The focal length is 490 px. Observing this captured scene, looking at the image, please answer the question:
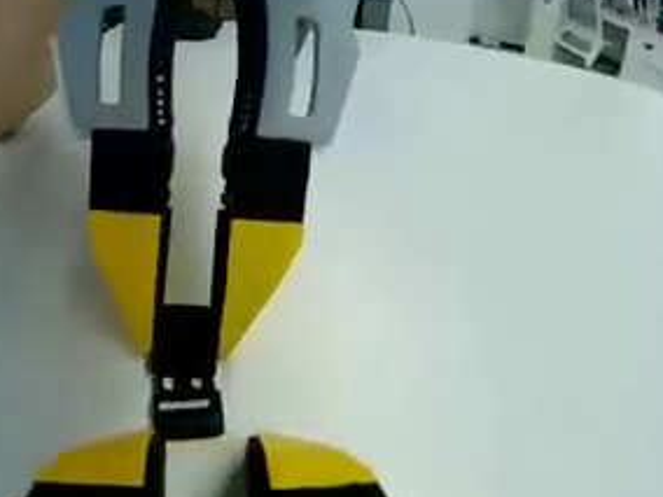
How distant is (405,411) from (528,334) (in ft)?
0.252

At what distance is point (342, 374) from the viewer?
15.8cm

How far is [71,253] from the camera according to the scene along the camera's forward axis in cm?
17.3

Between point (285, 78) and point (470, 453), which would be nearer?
point (285, 78)

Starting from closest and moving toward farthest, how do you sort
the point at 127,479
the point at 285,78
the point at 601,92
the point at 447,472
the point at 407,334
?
the point at 127,479 → the point at 285,78 → the point at 447,472 → the point at 407,334 → the point at 601,92

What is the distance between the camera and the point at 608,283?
0.224 meters

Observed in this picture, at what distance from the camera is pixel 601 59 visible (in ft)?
8.852

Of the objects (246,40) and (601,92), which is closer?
(246,40)

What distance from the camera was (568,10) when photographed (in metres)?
2.847

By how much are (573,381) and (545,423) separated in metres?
0.028

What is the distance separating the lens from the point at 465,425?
15.5 cm

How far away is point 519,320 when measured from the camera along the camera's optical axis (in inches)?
7.93

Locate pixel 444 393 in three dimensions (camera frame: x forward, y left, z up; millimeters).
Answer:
(164, -41, -50)

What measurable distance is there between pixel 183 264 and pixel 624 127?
49.0 cm

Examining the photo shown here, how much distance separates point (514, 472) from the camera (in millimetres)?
142

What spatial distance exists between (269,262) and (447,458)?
8.5 centimetres

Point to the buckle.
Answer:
[190, 388]

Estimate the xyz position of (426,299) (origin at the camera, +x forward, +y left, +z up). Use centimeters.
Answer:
(19.7, -3.9, -2.1)
